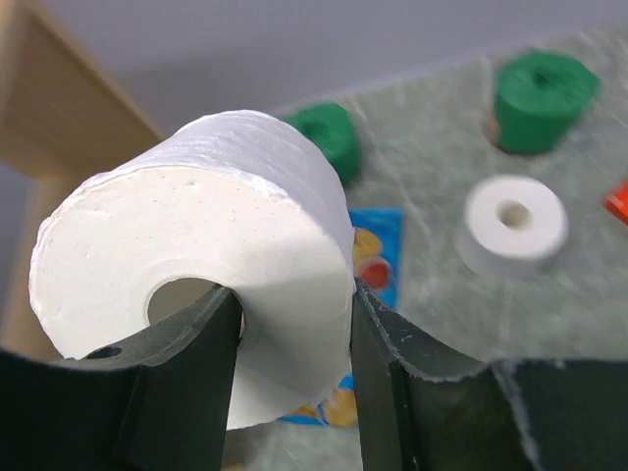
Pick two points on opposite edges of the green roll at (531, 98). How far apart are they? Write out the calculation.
Physical size ≈ 11.9 cm
Opposite edges: (499, 72), (567, 128)
Size in the image = sqrt((567 - 499)^2 + (128 - 72)^2) = 88 px
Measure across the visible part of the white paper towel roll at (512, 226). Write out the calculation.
Physical size ≈ 13.0 cm
Opposite edges: (507, 276), (519, 176)
Size in the image = sqrt((519 - 507)^2 + (276 - 176)^2) = 101 px
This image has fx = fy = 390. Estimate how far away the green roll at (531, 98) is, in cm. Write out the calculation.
Distance from the camera = focal length * physical size / size in the image = 390 * 11.9 / 88 = 52.7 cm
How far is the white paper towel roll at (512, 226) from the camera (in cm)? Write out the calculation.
Distance from the camera = focal length * physical size / size in the image = 390 * 13.0 / 101 = 50.2 cm
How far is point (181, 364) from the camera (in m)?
0.08
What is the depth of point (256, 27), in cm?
57.1
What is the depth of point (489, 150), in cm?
61.2
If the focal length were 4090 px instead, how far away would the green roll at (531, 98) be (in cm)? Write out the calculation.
Distance from the camera = focal length * physical size / size in the image = 4090 * 11.9 / 88 = 553.1 cm
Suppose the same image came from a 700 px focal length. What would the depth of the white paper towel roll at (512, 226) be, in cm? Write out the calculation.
Distance from the camera = focal length * physical size / size in the image = 700 * 13.0 / 101 = 90.1 cm
